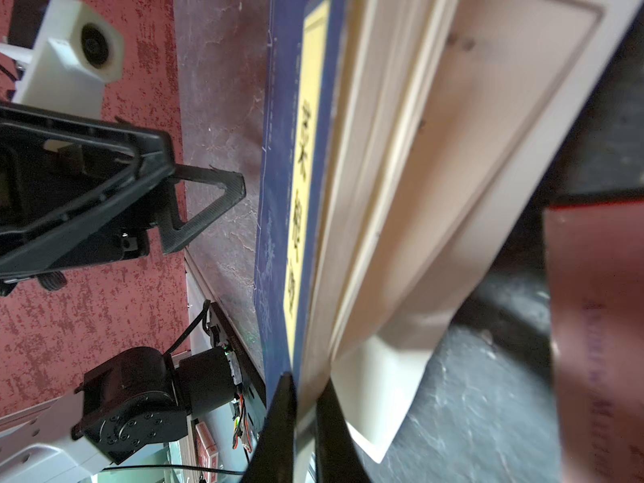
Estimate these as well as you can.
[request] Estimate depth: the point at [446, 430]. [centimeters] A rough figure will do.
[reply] Approx. 12 centimeters.
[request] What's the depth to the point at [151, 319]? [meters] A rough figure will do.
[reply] Approx. 0.57 meters.
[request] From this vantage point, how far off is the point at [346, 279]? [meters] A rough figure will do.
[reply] Approx. 0.07 meters.
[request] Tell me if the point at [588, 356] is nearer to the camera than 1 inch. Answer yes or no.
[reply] No.
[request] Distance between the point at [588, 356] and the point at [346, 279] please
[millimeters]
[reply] Approx. 69 millimeters.
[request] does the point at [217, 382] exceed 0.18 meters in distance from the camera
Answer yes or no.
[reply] Yes.
